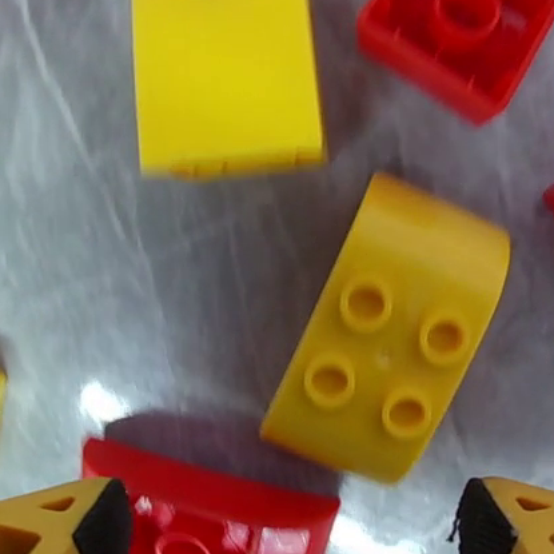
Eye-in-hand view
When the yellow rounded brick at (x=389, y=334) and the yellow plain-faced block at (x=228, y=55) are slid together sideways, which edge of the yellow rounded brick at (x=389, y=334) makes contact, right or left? left
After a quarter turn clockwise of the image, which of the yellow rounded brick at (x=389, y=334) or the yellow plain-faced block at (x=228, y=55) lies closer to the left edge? the yellow rounded brick
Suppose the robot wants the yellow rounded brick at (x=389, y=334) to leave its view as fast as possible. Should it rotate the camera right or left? left
